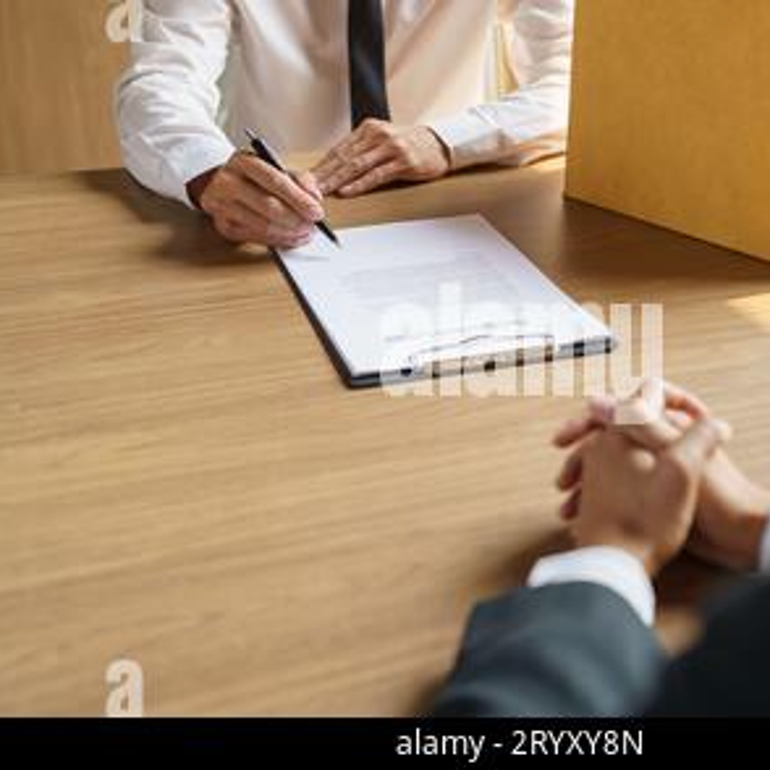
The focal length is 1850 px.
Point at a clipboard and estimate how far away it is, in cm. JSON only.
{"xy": [449, 344], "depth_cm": 145.5}
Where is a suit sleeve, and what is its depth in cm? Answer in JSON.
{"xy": [553, 658], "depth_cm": 108.6}
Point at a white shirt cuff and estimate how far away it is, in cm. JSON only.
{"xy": [601, 574], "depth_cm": 116.5}
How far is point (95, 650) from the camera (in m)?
1.13
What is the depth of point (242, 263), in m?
1.62
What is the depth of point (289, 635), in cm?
114.6
